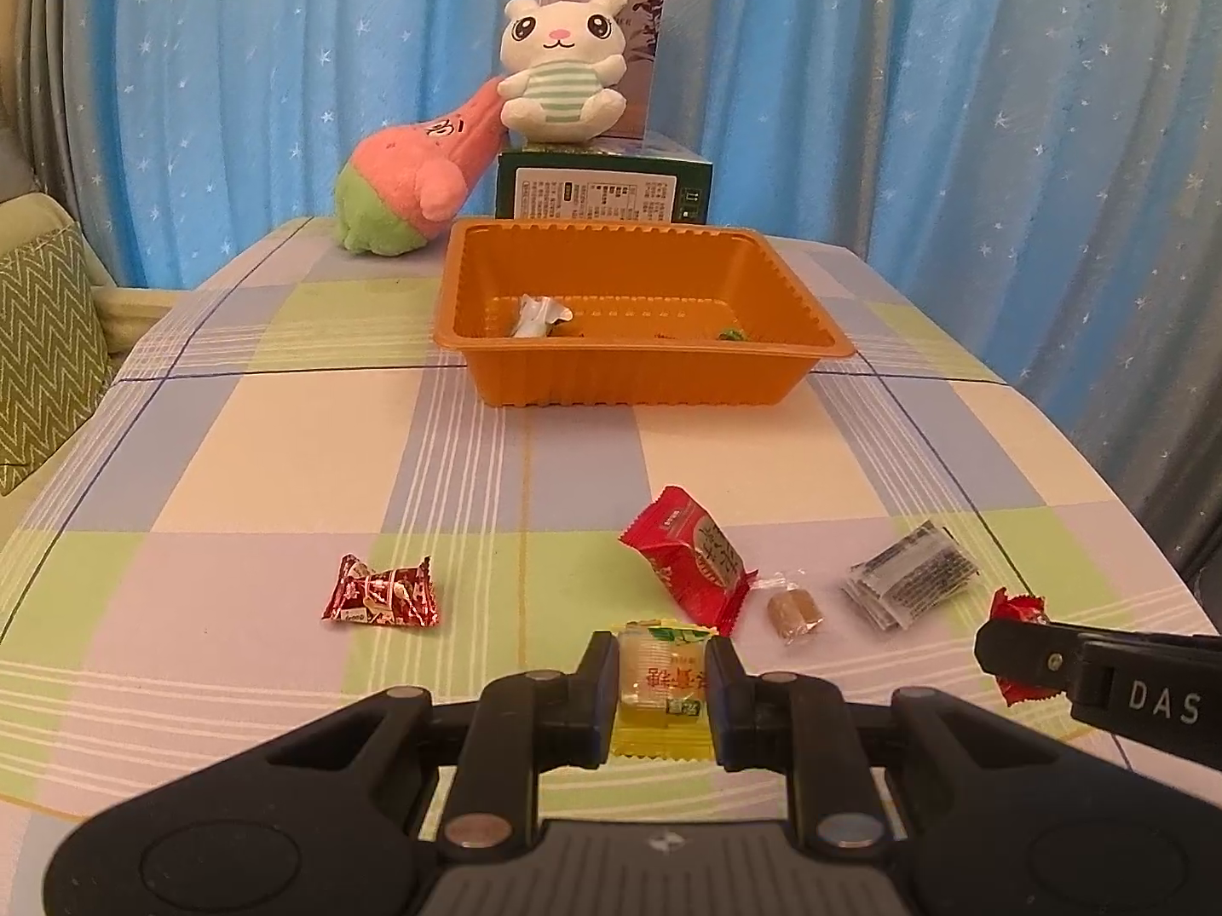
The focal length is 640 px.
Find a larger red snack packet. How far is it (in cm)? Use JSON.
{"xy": [674, 533], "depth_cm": 27.9}
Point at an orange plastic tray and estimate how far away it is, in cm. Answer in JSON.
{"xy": [650, 295], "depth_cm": 54.9}
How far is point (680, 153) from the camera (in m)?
0.584
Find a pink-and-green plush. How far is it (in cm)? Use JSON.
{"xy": [405, 180], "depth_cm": 54.2}
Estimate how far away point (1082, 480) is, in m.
0.444
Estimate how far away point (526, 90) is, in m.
0.506
